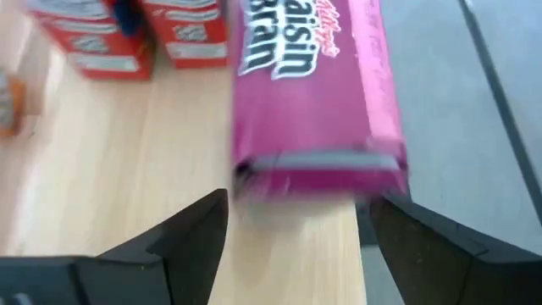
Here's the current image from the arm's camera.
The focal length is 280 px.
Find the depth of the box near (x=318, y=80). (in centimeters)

Depth: 6.0 centimeters.

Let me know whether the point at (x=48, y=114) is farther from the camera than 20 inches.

No

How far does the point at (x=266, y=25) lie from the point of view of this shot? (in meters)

It's about 0.065 meters away.

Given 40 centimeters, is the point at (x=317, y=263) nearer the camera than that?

Yes

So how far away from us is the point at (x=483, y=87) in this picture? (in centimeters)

Around 147.2 centimeters.

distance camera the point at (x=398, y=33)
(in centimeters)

153.6 centimeters from the camera.

